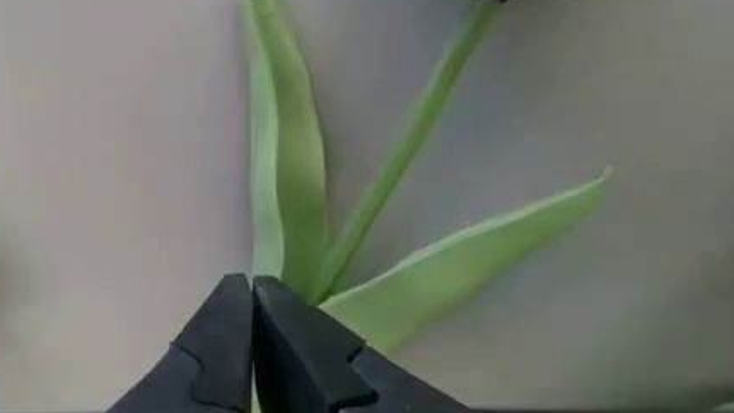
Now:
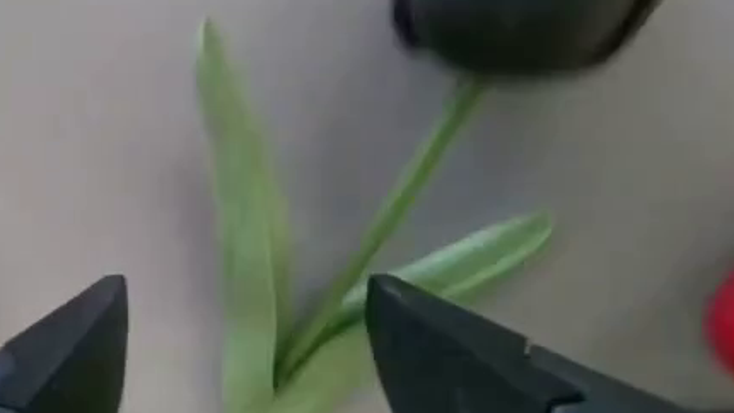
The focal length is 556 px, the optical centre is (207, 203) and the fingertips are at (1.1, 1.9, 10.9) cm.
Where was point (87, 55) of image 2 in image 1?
[127, 8]
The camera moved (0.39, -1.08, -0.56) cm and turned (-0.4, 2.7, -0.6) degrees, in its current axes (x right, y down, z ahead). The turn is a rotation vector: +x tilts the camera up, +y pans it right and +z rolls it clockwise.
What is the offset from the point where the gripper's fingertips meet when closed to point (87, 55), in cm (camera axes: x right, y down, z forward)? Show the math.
Match in image 1: (127, 8)
Lens distortion: small
With the camera's turn undone = (127, 8) rotated by (0.4, -2.7, 0.6) degrees = (102, 1)
Shift in y = 1 - 55 = -54 px
Pixels from centre = 1 - 203 = -202 px
Depth = (focal length * move down - pixels from centre * move ahead) / shift = (556 * (-1.08) - (-202) * (-0.56)) / (-54) = (-600.48 - 113.12) / (-54) = -713.6 / (-54) = 13.2 cm
Right of the camera = (x - centre x) * depth / focal length = (87 - 207) * 13.2 / 556 = -2.8 cm
Down from the camera = (y - centre y) * depth / focal length = (55 - 203) * 13.2 / 556 = -3.5 cm
Offset = (right, down, depth) - fingertips = (-2.8, -3.5, 13.2) - (1.1, 1.9, 10.9) = (-3.9, -5.4, 2.3) cm
Between the fingers? no
